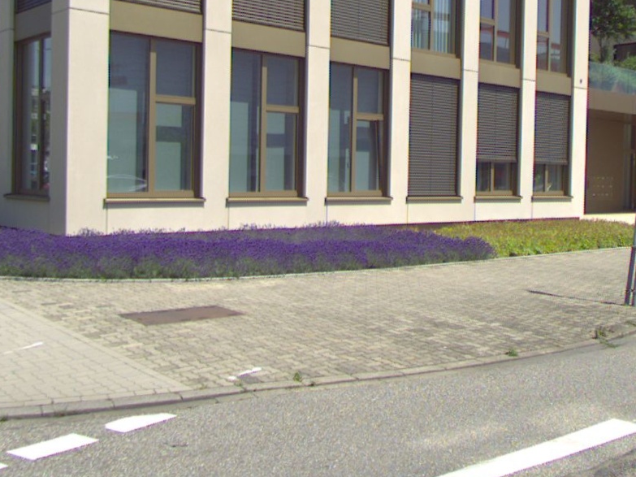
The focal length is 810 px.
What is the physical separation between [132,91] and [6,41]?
2980 millimetres

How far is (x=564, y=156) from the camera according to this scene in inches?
971

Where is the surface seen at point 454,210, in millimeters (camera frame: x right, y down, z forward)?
(3525, -717, 21021)

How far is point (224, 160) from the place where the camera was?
16.1 m

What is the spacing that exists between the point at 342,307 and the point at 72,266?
3.73m

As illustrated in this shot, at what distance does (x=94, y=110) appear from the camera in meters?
14.2

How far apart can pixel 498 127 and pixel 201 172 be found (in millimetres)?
9928

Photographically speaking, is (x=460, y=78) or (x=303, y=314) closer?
(x=303, y=314)

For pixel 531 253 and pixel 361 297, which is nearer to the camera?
pixel 361 297

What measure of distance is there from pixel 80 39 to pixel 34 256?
16.0 feet

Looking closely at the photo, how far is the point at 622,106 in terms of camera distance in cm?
2983

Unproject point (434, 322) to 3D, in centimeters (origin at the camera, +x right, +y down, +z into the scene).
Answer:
(133, 91, 930)

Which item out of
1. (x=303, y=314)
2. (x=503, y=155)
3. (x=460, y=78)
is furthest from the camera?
(x=503, y=155)

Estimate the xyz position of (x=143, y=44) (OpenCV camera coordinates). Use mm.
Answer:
(-3368, -3604, 15283)

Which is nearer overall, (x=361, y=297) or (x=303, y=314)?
(x=303, y=314)

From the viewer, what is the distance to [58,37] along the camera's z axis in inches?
554

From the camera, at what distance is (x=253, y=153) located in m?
18.7

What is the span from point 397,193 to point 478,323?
10.4 m

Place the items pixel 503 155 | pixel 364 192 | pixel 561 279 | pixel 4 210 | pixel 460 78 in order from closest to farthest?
pixel 561 279 < pixel 4 210 < pixel 364 192 < pixel 460 78 < pixel 503 155

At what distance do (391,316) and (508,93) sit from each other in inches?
577

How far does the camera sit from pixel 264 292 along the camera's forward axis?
10.6 meters

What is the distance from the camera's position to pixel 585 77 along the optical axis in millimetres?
24826

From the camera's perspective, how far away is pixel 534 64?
75.6 feet
